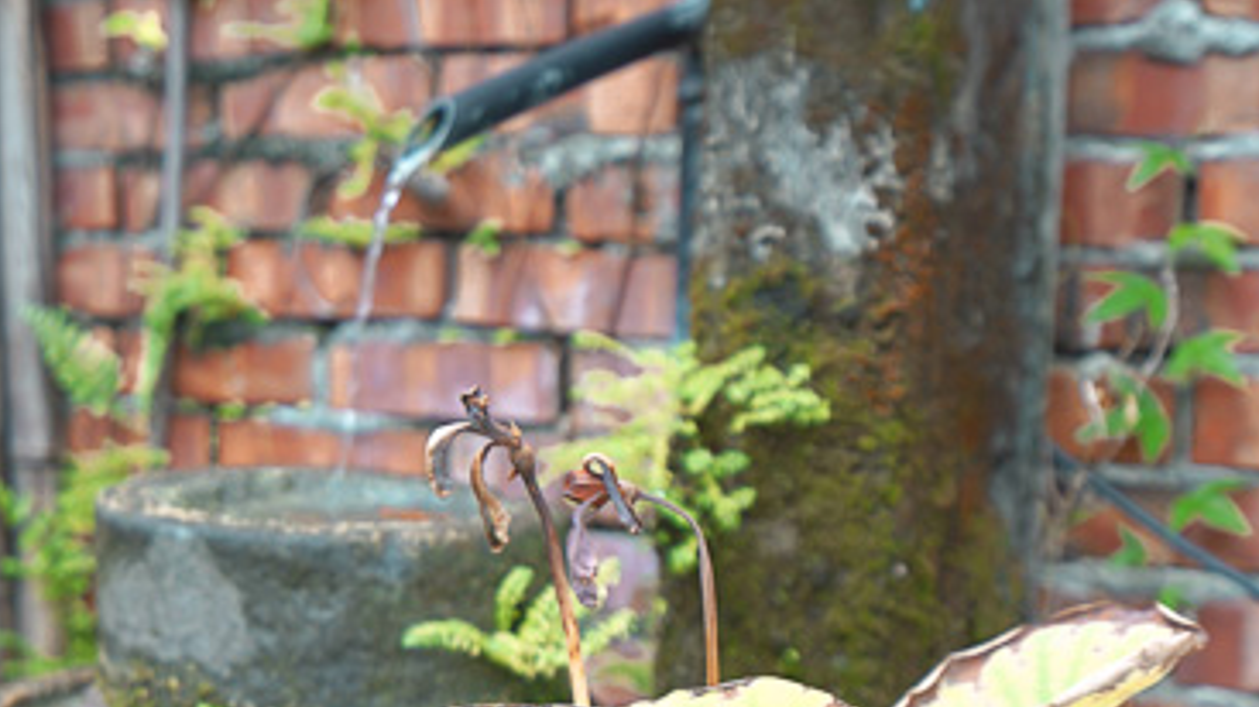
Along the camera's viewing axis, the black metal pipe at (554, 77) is 6.1 ft out.
